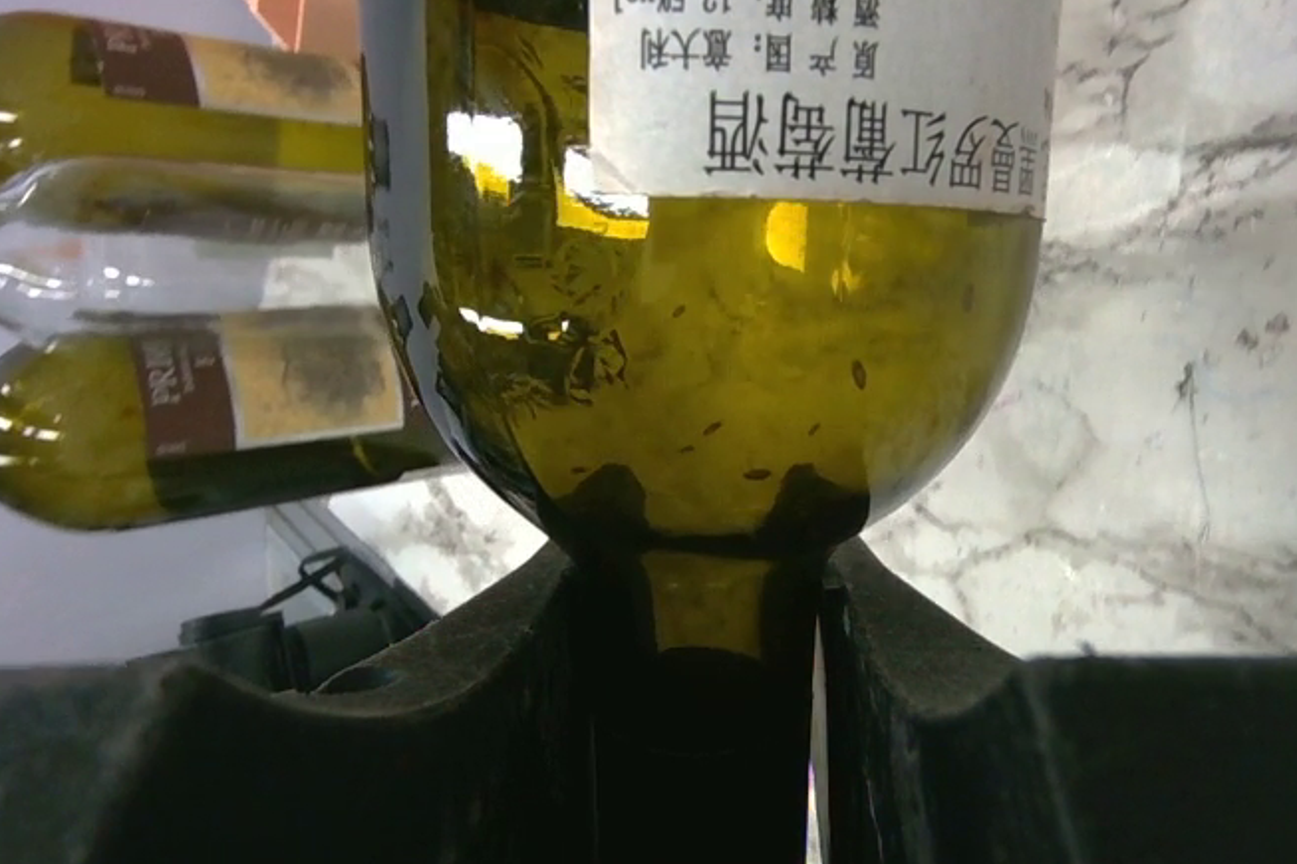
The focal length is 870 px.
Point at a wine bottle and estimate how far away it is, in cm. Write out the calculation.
Pixel: (104, 239)
Endpoints: (120, 159), (143, 313)
Size in the image = √((143 - 120)² + (313 - 159)²) = 156 px
Actual size ≈ 5.2 cm
Distance = focal length × actual size / size in the image = 870 × 5.2 / 156 = 29.0 cm
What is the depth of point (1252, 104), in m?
0.20
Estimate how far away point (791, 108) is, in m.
0.07
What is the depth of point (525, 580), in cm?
10.4
